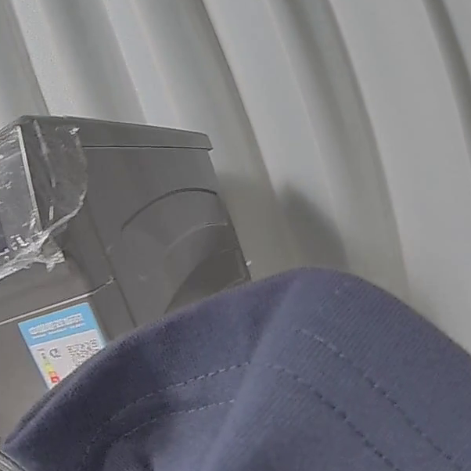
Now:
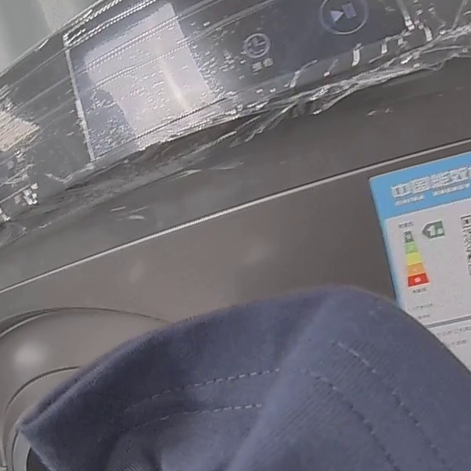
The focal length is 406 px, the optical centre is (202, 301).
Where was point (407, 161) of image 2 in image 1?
[33, 316]
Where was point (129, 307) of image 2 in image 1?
out of view
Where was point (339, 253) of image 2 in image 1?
[18, 363]
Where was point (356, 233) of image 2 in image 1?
[22, 353]
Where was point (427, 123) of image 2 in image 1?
[37, 296]
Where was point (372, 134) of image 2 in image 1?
[14, 301]
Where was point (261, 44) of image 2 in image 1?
out of view
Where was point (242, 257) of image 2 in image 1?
out of view
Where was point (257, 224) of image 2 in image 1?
out of view
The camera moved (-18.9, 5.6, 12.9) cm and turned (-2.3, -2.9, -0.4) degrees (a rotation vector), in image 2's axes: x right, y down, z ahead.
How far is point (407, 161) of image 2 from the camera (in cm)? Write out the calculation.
Match in image 1: (33, 316)
Lens distortion: too large to triangulate
Depth by eye: about 15.1 cm
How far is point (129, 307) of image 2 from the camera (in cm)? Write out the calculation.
Match in image 1: out of view, so can't triangulate
Depth by eye: about 22.9 cm
